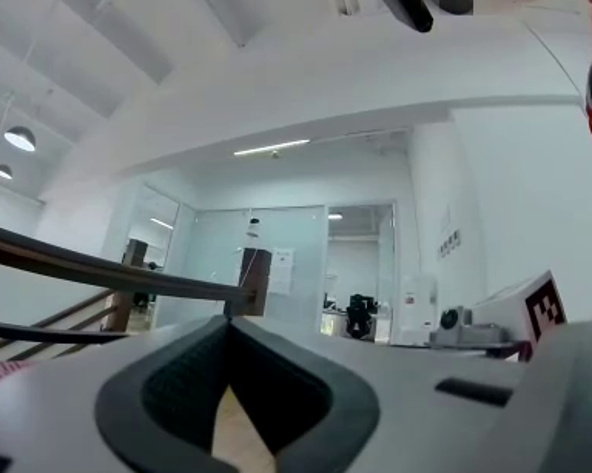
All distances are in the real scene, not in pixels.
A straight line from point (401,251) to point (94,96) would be 18.1 feet long.
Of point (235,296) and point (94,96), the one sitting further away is point (94,96).
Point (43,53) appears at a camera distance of 4.6 feet.
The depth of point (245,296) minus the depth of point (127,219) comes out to -5.2 feet.
